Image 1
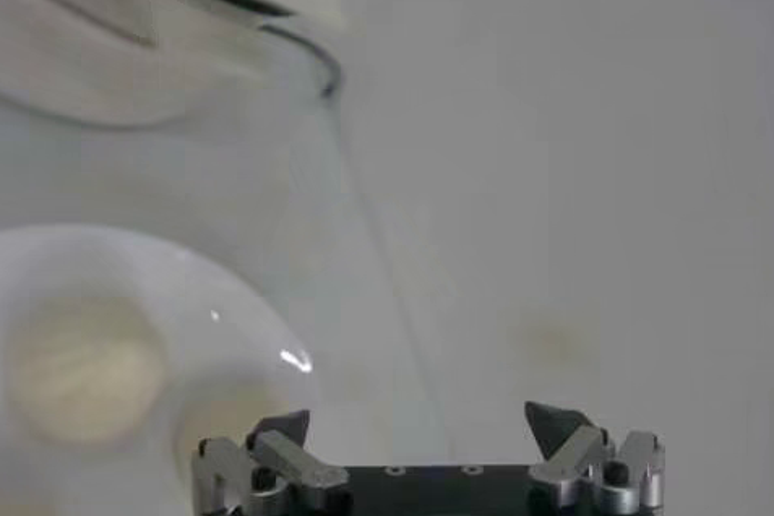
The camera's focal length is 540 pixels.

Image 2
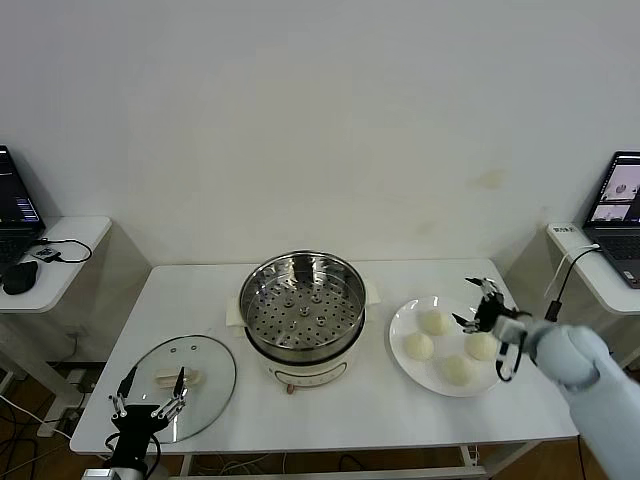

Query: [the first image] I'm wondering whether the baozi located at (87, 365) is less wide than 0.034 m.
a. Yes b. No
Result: b. No
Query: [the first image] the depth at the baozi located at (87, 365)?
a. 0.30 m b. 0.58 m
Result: a. 0.30 m
